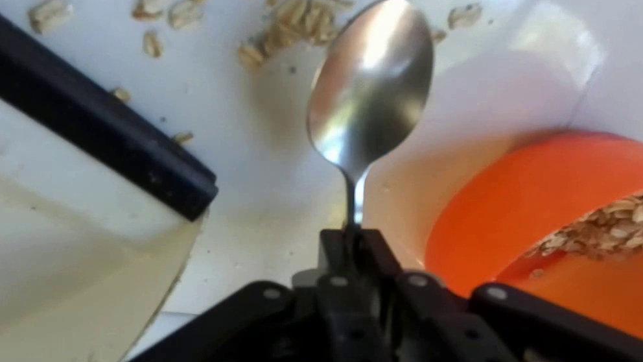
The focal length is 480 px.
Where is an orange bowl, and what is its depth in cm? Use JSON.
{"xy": [557, 179], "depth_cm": 15.9}
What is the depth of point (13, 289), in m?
0.177
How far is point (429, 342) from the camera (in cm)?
10.3
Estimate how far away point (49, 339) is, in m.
0.172
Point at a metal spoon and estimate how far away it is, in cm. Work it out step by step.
Position in the image: (373, 80)
Edge pixels: (315, 80), (410, 132)
Size in the image = sqrt((410 - 315)**2 + (132 - 80)**2) = 108 px
Physical size ~ 3.4 cm
Depth = focal length * physical size / size in the image = 480 * 3.4 / 108 = 15.1 cm
